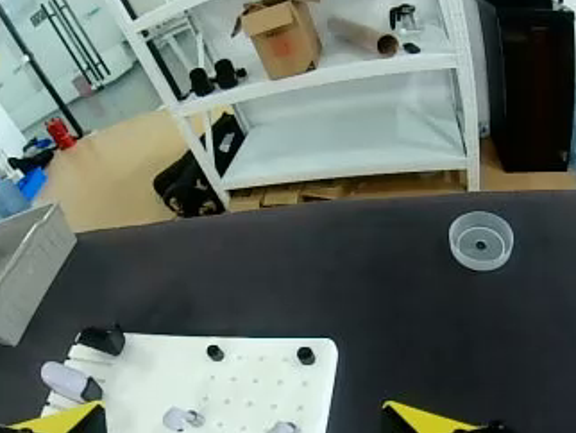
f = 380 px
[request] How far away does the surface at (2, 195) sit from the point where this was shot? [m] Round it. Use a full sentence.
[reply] The surface at (2, 195) lies at roughly 2.26 m from the camera.
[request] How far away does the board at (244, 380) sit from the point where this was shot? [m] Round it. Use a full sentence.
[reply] The board at (244, 380) lies at roughly 0.28 m from the camera.
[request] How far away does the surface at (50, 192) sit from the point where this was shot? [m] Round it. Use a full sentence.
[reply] The surface at (50, 192) lies at roughly 3.06 m from the camera.
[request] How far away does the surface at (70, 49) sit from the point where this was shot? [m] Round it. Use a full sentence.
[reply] The surface at (70, 49) lies at roughly 3.24 m from the camera.
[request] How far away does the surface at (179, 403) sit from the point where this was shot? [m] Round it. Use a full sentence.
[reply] The surface at (179, 403) lies at roughly 0.27 m from the camera.
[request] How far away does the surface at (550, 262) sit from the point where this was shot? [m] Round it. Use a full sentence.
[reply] The surface at (550, 262) lies at roughly 0.27 m from the camera.
